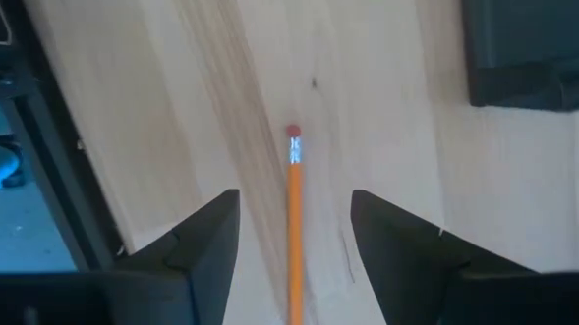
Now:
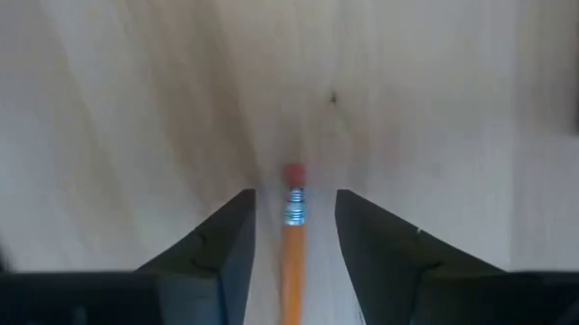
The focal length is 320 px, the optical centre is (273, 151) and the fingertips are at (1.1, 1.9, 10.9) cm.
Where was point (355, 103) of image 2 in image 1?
[327, 86]
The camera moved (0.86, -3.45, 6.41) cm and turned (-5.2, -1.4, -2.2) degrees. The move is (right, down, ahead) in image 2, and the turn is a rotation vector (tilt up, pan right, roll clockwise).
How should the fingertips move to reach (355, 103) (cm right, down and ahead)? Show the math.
Same point in image 1: (327, 86)
Lens distortion: small
With the camera's turn undone = (327, 86) rotated by (5.2, 1.4, 2.2) degrees = (340, 57)
Parallax in y = 57 - 103 = -46 px
Pixels from centre = 57 - 151 = -94 px
Depth = (focal length * move down - pixels from centre * move ahead) / parallax = (320 * (-3.45) - (-94) * 6.41) / (-46) = (-1104 - (-602.54)) / (-46) = -501.46 / (-46) = 10.9 cm
Right of the camera = (x - centre x) * depth / focal length = (355 - 273) * 10.9 / 320 = 2.8 cm
Down from the camera = (y - centre y) * depth / focal length = (103 - 151) * 10.9 / 320 = -1.6 cm
Offset = (right, down, depth) - fingertips = (2.8, -1.6, 10.9) - (1.1, 1.9, 10.9) = (1.7, -3.5, 0.0) cm
Between the fingers? no
